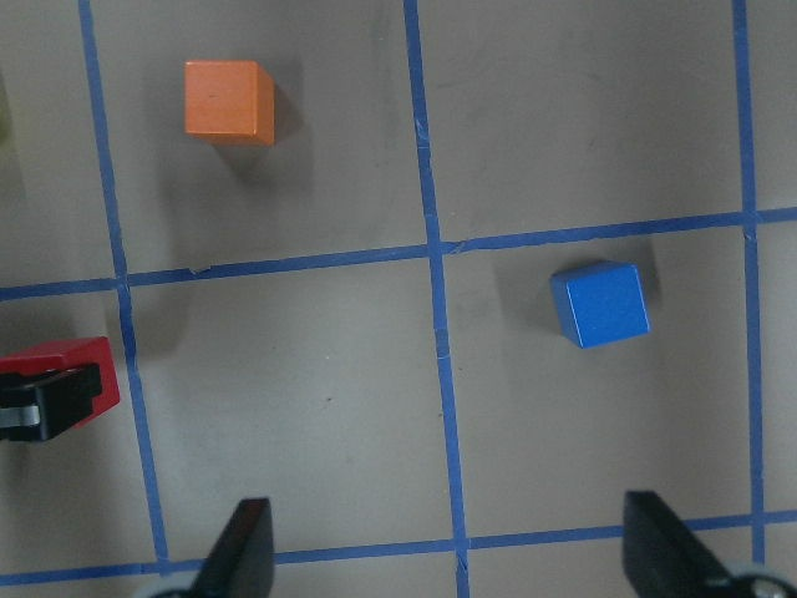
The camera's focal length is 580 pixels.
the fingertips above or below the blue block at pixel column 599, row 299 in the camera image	Below
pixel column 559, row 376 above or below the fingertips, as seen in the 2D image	Above
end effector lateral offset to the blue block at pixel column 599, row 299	Right: 5 in
